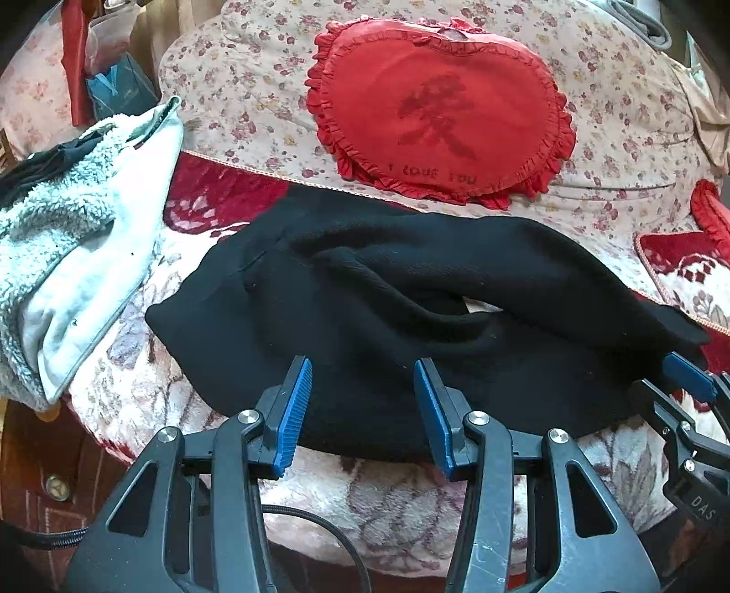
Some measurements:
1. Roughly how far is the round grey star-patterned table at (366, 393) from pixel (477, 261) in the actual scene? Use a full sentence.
I'd need a view that shows the round grey star-patterned table, and this one doesn't.
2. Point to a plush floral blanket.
(365, 497)
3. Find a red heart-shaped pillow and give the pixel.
(438, 110)
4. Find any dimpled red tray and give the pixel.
I can't see the dimpled red tray here.
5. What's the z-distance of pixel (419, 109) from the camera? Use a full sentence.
From where the picture was taken, pixel (419, 109) is about 31.4 cm away.
